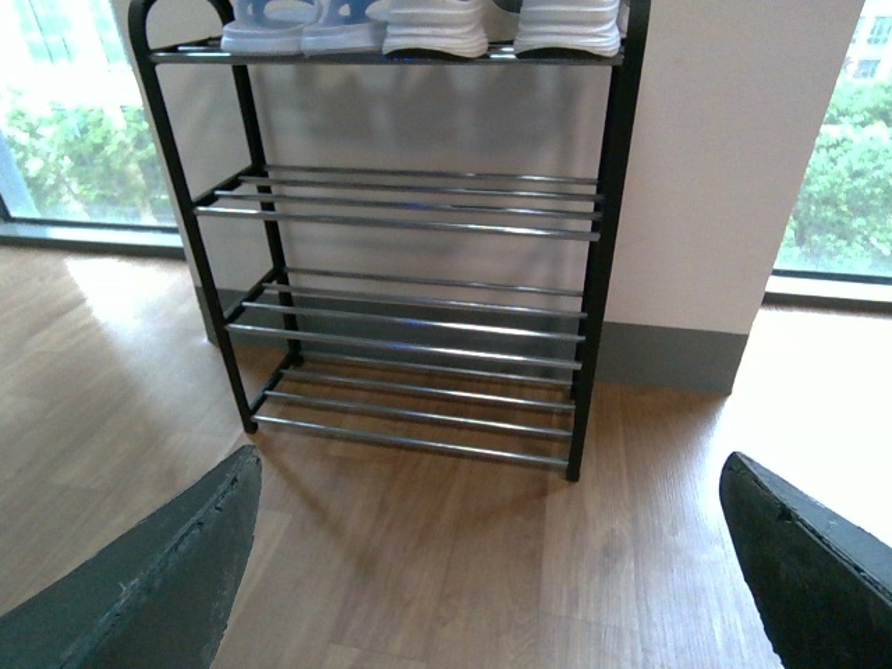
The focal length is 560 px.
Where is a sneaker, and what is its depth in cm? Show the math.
Position in the image: (552, 24)
Endpoints: (519, 28), (618, 28)
Size in the image = 618 - 519 = 99 px
Physical size ≈ 8.5 cm
Distance = focal length × physical size / size in the image = 560 × 8.5 / 99 = 48.1 cm
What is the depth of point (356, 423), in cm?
89.5
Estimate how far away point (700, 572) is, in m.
0.665
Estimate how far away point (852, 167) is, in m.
1.002
